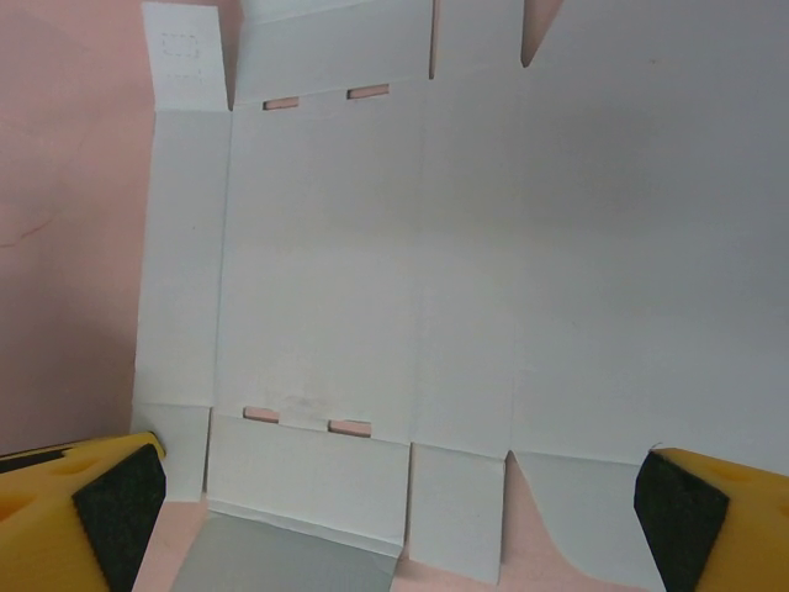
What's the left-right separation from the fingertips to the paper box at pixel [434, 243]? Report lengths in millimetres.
Right: 15 millimetres
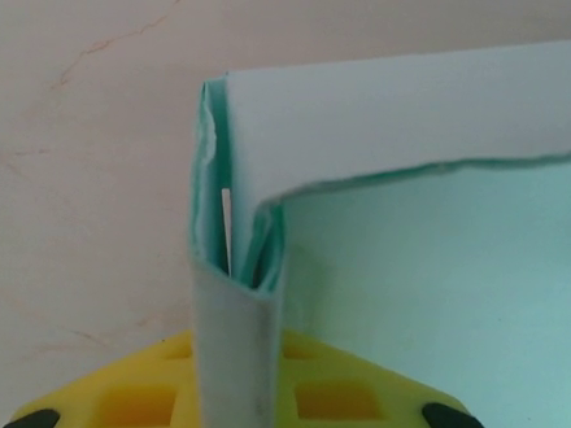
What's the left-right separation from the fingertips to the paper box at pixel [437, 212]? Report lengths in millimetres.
Right: 50 millimetres
